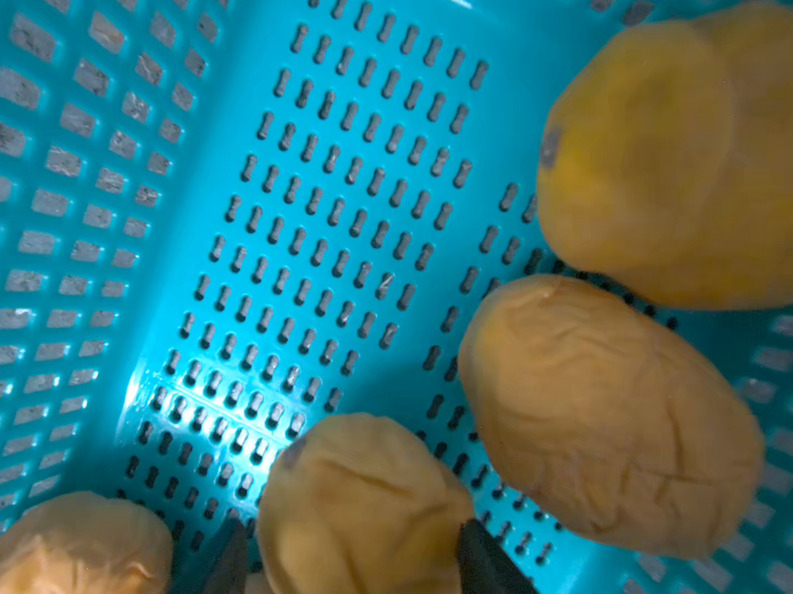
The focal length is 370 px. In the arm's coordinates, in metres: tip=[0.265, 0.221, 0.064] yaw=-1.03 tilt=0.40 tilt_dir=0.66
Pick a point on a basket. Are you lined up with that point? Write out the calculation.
Basket: at (248, 221)
Going straight down, the gripper lands at: (360, 534)
Error right in the image ≈ -0.045 m
Error up in the image ≈ 0.082 m
Image right, in the arm's axes = (cos(yaw), sin(yaw)) = (cos(-1.03), sin(-1.03)) = (0.515, -0.857)
Image up, in the arm's axes = (-sin(yaw), cos(yaw)) = (0.857, 0.515)
Move = error right * image right + error up * image up = -0.045 * (0.515, -0.857) + 0.082 * (0.857, 0.515) = (0.047, 0.081) m
Target = tip + move = (0.265, 0.221) + (0.047, 0.081) = (0.312, 0.302) m
Distance to move = sqrt(0.047^2 + 0.081^2) = 0.094 m
Lined up (within 0.02 m)? 0.094 >= 0.02, so no
